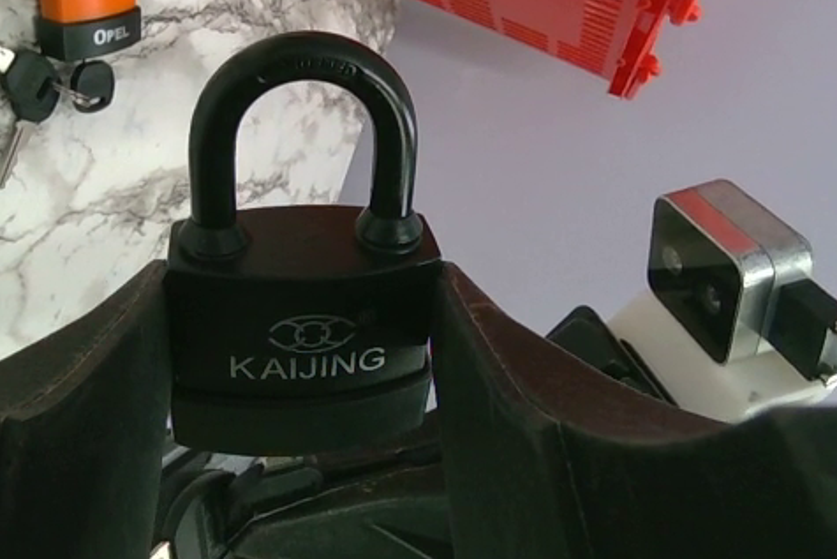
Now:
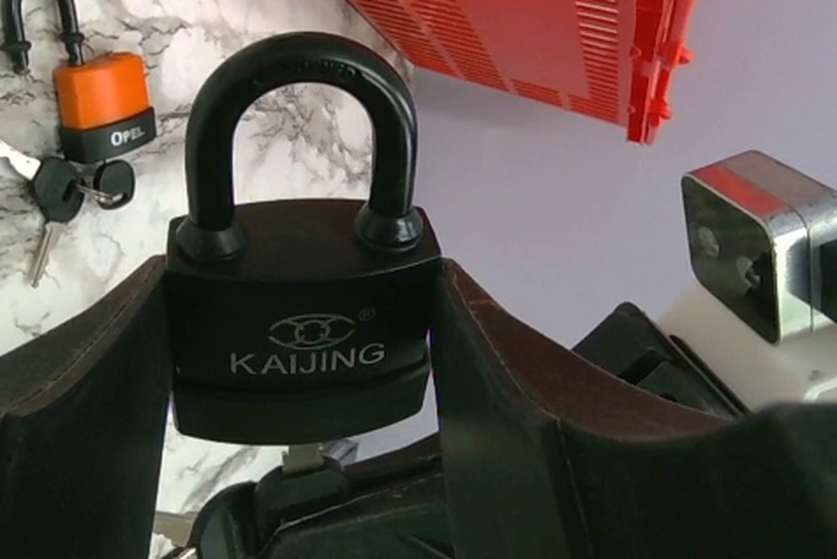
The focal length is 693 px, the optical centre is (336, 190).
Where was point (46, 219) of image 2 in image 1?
[17, 117]
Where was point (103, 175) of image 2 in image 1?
[81, 75]
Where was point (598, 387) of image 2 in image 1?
on the gripper
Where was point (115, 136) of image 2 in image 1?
[98, 35]
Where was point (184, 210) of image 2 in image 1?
[159, 121]
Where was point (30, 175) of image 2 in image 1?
[3, 67]
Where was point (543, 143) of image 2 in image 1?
[521, 87]
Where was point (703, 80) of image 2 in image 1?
[688, 40]
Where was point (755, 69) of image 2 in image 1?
[739, 35]
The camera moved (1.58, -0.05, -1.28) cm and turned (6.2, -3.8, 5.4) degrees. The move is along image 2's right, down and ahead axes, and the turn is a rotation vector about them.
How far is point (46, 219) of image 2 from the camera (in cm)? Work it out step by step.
Match in image 1: (17, 117)
Lens distortion: small
With the camera's turn undone = (17, 117) rotated by (-6.2, 3.8, -5.4) degrees = (70, 220)
Parallax in x = 70 - 46 = 24 px
Pixels from centre = 70 - 336 = -266 px
Depth = (focal length · move right - pixels from centre · move ahead) / parallax = (693 · 1.58 - (-266) · (-1.28)) / 24 = (1094.94 - 340.48) / 24 = 754.46 / 24 = 31.4 cm
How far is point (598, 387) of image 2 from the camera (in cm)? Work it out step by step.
Match in image 1: it moves with the camera, so can't triangulate
Depth ≈ 8.1 cm
